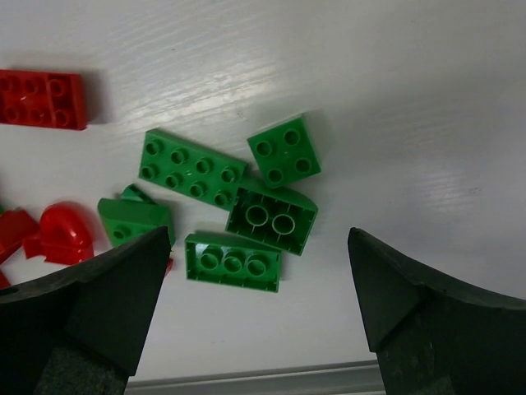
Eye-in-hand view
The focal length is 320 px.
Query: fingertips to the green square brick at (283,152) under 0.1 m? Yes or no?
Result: yes
